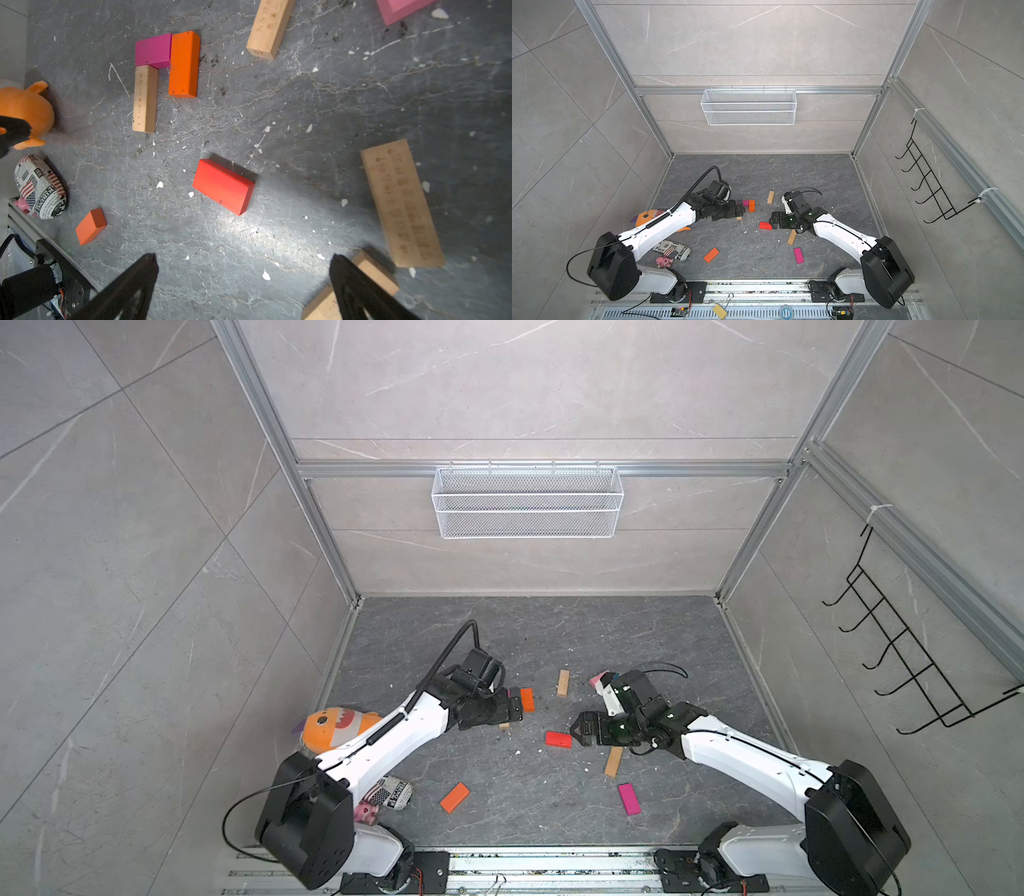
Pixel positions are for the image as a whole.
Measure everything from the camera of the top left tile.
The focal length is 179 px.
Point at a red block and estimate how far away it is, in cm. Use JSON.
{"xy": [223, 186], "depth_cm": 17.3}
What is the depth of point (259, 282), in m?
0.175
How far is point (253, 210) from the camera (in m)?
0.177
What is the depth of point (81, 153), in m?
0.313
